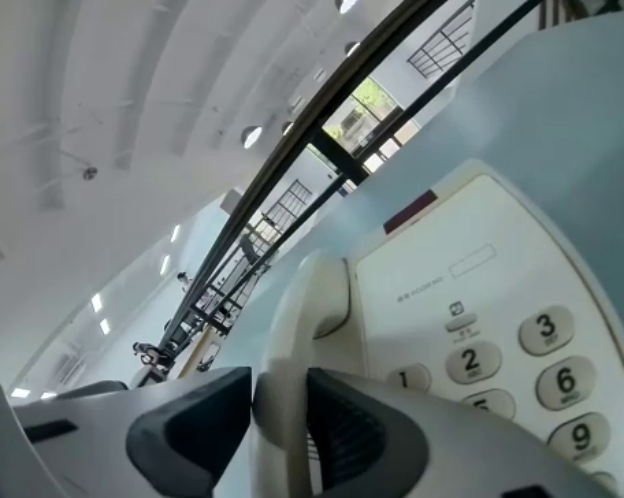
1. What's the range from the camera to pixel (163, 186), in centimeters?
352.9 cm, roughly.
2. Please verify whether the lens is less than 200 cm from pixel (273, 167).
Yes.
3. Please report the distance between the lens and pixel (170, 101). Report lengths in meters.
Looks like 2.746 m.
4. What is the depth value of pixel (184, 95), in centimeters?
288.3 cm or so.
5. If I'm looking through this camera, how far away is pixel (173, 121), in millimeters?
That's 3126 mm.
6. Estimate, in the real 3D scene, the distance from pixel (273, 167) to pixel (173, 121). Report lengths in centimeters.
Close to 411.1 cm.
